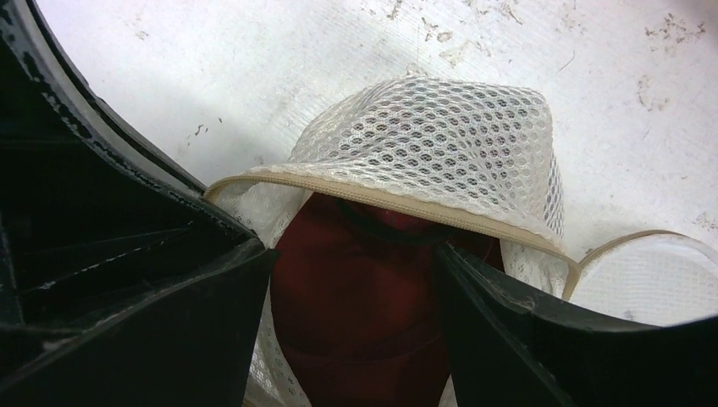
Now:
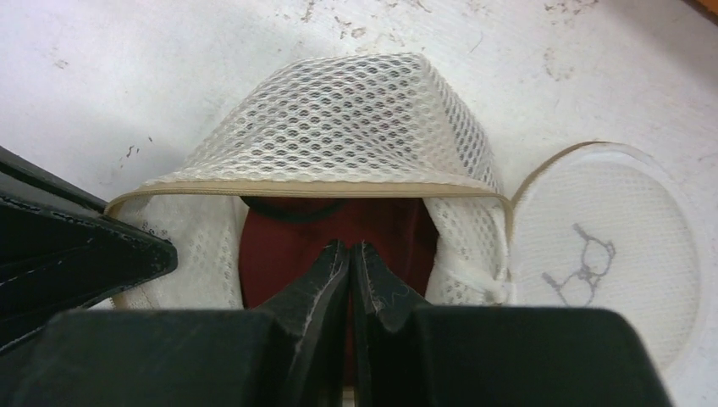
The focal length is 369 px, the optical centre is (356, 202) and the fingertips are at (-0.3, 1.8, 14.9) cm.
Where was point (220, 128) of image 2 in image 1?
[334, 131]
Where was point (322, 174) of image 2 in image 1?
[441, 196]
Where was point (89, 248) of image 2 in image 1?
[188, 231]
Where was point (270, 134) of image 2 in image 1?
[390, 145]
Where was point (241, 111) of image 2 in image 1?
[360, 116]
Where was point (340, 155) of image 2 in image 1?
[462, 181]
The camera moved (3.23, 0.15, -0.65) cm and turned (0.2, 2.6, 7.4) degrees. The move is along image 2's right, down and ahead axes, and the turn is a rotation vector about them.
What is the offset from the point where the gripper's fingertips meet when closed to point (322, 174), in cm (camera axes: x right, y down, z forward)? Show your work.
Same point in image 1: (441, 196)
Lens distortion: small
With the camera's turn undone = (441, 196) rotated by (-0.2, -2.6, -7.4) degrees = (422, 188)
Disparity in x = 422 - 322 = 100 px
Pixels from centre = 422 - 356 = 66 px
Depth = (focal length * move right - pixels from centre * move ahead) / disparity = (369 * 3.23 - 66 * (-0.65)) / 100 = (1191.87 - (-42.9)) / 100 = 1234.77 / 100 = 12.3 cm
Right of the camera = (x - centre x) * depth / focal length = (322 - 356) * 12.3 / 369 = -1.1 cm
Down from the camera = (y - centre y) * depth / focal length = (174 - 202) * 12.3 / 369 = -0.9 cm
From the fingertips = (right, down, depth) - fingertips = (-1.1, -0.9, 12.3) - (-0.3, 1.8, 14.9) = (-0.8, -2.7, -2.6) cm
If I closed now, would that point be between the fingertips? no
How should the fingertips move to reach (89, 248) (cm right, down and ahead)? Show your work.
Same point in image 1: (188, 231)
Lens distortion: small
With the camera's turn undone = (188, 231) rotated by (-0.2, -2.6, -7.4) degrees = (173, 256)
Disparity in x = 173 - 89 = 84 px
Pixels from centre = 173 - 356 = -183 px
Depth = (focal length * move right - pixels from centre * move ahead) / disparity = (369 * 3.23 - (-183) * (-0.65)) / 84 = (1191.87 - 118.95) / 84 = 1072.92 / 84 = 12.8 cm
Right of the camera = (x - centre x) * depth / focal length = (89 - 356) * 12.8 / 369 = -9.3 cm
Down from the camera = (y - centre y) * depth / focal length = (248 - 202) * 12.8 / 369 = 1.6 cm
From the fingertips = (right, down, depth) - fingertips = (-9.3, 1.6, 12.8) - (-0.3, 1.8, 14.9) = (-9.0, -0.2, -2.1) cm
If I closed now, would that point be between the fingertips? no
